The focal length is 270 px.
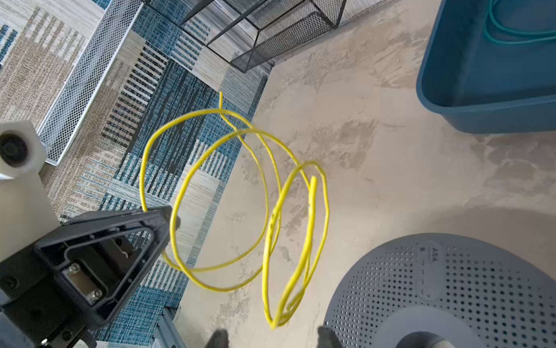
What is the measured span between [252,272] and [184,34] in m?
0.603

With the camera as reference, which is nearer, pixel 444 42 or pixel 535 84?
pixel 535 84

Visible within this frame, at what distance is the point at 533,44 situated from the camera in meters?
0.297

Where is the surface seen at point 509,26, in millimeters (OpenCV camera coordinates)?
(263, -156, 324)

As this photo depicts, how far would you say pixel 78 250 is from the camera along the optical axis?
0.169m

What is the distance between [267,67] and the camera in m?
0.862

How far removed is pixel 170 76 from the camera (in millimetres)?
718

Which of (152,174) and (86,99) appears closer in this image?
(86,99)

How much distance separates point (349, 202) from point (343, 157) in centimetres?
7.9

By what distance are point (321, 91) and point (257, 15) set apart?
11.07 inches

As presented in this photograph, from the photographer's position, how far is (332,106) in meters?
0.518

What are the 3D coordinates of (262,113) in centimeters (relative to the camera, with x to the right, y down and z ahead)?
(-4.4, -15.1, 74.1)

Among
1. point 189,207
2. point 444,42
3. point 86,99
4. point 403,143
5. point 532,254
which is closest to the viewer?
point 532,254

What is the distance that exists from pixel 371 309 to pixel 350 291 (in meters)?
0.026

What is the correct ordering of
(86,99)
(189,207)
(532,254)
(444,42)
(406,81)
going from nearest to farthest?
(532,254)
(444,42)
(406,81)
(86,99)
(189,207)

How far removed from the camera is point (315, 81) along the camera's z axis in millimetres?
598

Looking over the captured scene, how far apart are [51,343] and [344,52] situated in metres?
0.583

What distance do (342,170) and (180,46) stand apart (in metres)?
0.559

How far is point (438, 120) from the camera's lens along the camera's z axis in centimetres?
34.4

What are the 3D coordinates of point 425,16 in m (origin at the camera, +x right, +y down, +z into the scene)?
(0.225, -0.223, 0.434)

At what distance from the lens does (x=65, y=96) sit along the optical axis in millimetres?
558

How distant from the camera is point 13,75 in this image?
543 mm

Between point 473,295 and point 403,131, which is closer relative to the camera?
point 473,295
